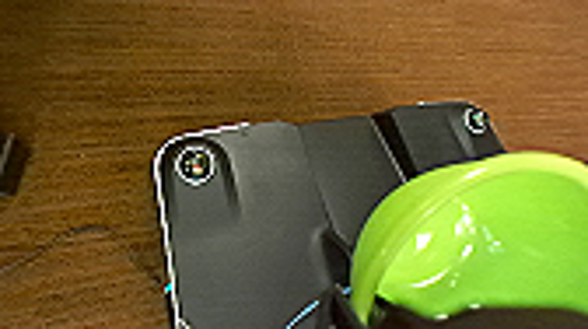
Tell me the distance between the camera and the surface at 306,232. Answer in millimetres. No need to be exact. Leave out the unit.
467
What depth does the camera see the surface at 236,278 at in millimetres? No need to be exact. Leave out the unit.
425
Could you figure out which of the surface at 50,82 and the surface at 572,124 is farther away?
surface at 572,124
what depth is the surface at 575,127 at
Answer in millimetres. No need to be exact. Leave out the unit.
1018
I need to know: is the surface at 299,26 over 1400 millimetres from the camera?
no
